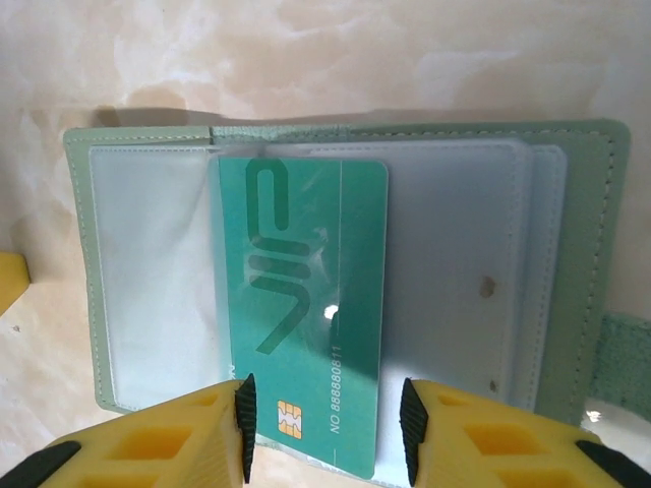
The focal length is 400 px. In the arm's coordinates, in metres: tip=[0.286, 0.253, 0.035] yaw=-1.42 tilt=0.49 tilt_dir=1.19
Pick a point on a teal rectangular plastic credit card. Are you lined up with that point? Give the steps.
Teal rectangular plastic credit card: pixel (306, 306)
Where the gripper would land: (354, 366)
Offset right in the image ≈ -0.015 m
Offset up in the image ≈ 0.015 m
Image right, in the arm's axes = (cos(yaw), sin(yaw)) = (cos(-1.42), sin(-1.42)) = (0.150, -0.989)
Image up, in the arm's axes = (-sin(yaw), cos(yaw)) = (0.989, 0.150)
Move = offset right × image right + offset up × image up = -0.015 × (0.150, -0.989) + 0.015 × (0.989, 0.150) = (0.013, 0.017) m
Goal = tip + move = (0.286, 0.253) + (0.013, 0.017) = (0.299, 0.270) m
Length of the move = √(0.013² + 0.017²) = 0.021 m
Lined up (within 0.02 m)? 0.021 ≥ 0.02, so no
